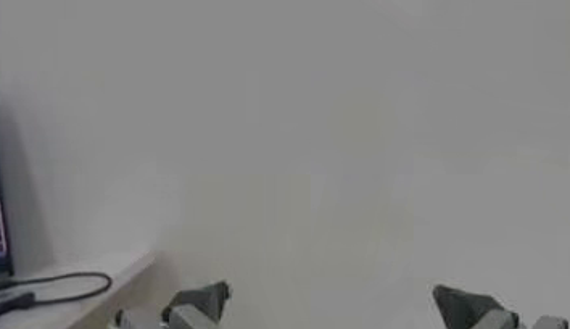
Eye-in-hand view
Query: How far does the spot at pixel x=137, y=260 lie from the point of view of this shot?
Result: 24.4 inches
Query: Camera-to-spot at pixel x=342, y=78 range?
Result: 24.6 inches
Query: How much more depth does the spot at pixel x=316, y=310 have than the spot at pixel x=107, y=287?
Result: 5.6 inches
